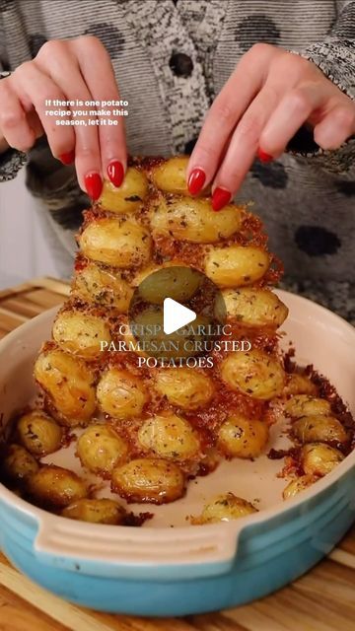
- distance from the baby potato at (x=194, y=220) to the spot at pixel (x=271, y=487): 6 in
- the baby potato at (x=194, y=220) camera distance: 24 in
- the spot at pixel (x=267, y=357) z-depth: 25 in
